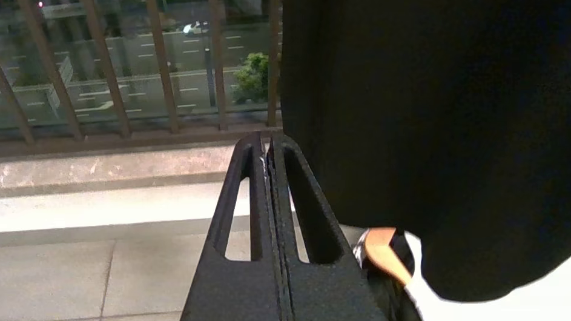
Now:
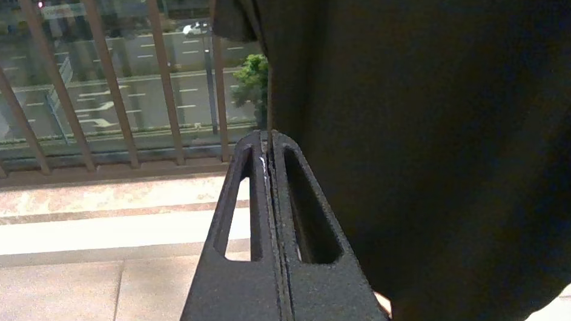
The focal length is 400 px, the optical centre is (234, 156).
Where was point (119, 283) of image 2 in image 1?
[110, 263]
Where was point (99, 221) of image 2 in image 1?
[88, 196]
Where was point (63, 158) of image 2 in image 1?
[48, 127]
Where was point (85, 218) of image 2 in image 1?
[71, 191]
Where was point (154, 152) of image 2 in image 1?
[147, 120]
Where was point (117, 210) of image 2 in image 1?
[106, 182]
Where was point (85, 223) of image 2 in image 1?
[73, 198]
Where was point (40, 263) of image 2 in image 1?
[26, 243]
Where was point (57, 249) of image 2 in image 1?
[44, 227]
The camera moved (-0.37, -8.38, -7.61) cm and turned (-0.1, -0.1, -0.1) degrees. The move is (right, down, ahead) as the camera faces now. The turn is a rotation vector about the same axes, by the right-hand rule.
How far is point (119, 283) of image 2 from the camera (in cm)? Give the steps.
Match in image 1: (110, 263)
Lens distortion: small
Without the rotation = (110, 263) rotated by (0.1, 0.1, 0.1) degrees = (111, 262)
Disparity in y = 262 - 283 = -21 px
Pixels from centre = 262 - 156 = 106 px
Depth = (focal length · move down - pixels from centre · move ahead) / disparity = (400 · (-8.38) - 106 · (-7.61)) / (-21) = (-3352 - (-806.66)) / (-21) = -2545.34 / (-21) = 121.2 cm
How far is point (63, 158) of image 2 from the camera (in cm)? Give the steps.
Match in image 1: (48, 127)
Lens distortion: small
Without the rotation = (48, 127) rotated by (0.1, 0.1, 0.1) degrees = (49, 126)
Disparity in y = 126 - 158 = -32 px
Pixels from centre = 126 - 156 = -30 px
Depth = (focal length · move down - pixels from centre · move ahead) / disparity = (400 · (-8.38) - (-30) · (-7.61)) / (-32) = (-3352 - 228.3) / (-32) = -3580.3 / (-32) = 111.9 cm
